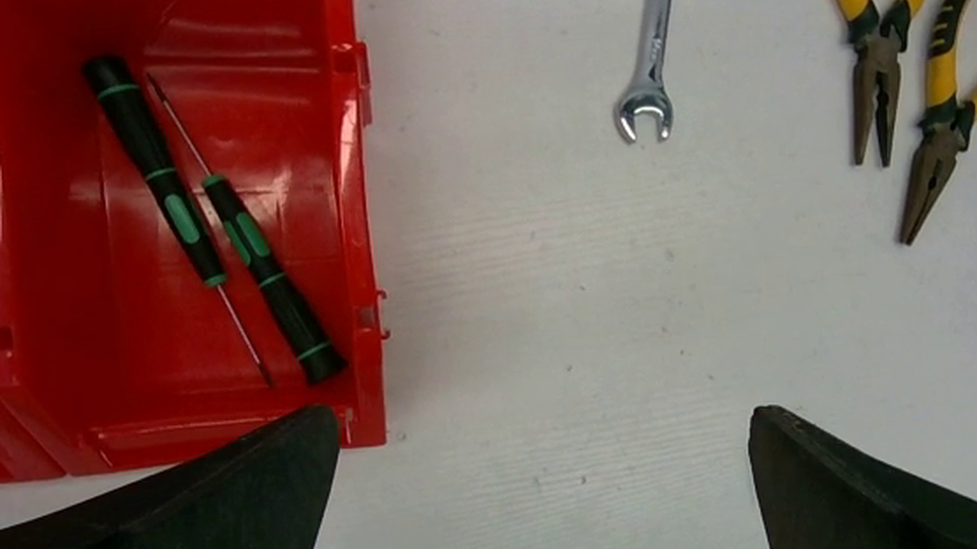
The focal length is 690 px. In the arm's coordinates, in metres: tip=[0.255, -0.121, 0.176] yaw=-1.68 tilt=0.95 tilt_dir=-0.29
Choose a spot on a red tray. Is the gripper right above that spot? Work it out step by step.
Red tray: pixel (88, 335)
Going straight down, the gripper lands at: (464, 395)
Error right in the image: about -0.146 m
Error up in the image: about 0.026 m
Image right, in the arm's axes = (cos(yaw), sin(yaw)) = (cos(-1.68), sin(-1.68)) = (-0.109, -0.994)
Image up, in the arm's axes = (-sin(yaw), cos(yaw)) = (0.994, -0.109)
Move = error right * image right + error up * image up = -0.146 * (-0.109, -0.994) + 0.026 * (0.994, -0.109) = (0.042, 0.142) m
New position = tip + move = (0.255, -0.121) + (0.042, 0.142) = (0.297, 0.021) m
Length of the move = sqrt(0.042^2 + 0.142^2) = 0.148 m
Lined up (within 0.02 m)? 0.148 >= 0.02, so no
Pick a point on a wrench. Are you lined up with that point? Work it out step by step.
Wrench: pixel (655, 27)
Going straight down, the gripper lands at: (464, 395)
Error right in the image: about 0.096 m
Error up in the image: about 0.186 m
Image right, in the arm's axes = (cos(yaw), sin(yaw)) = (cos(-1.68), sin(-1.68)) = (-0.109, -0.994)
Image up, in the arm's axes = (-sin(yaw), cos(yaw)) = (0.994, -0.109)
Move = error right * image right + error up * image up = 0.096 * (-0.109, -0.994) + 0.186 * (0.994, -0.109) = (0.174, -0.116) m
New position = tip + move = (0.255, -0.121) + (0.174, -0.116) = (0.429, -0.237) m
Length of the move = sqrt(0.174^2 + (-0.116)^2) = 0.209 m
Lined up (within 0.02 m)? 0.209 >= 0.02, so no
